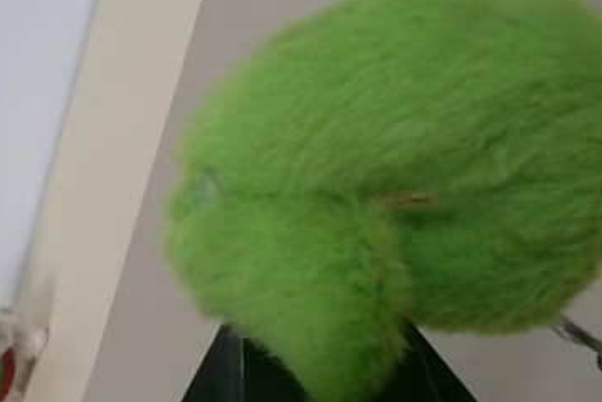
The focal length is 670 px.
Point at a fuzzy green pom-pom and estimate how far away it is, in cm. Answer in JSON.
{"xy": [409, 184], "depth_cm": 7.0}
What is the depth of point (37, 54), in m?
0.511
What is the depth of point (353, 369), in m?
0.065
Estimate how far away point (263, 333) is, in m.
0.067
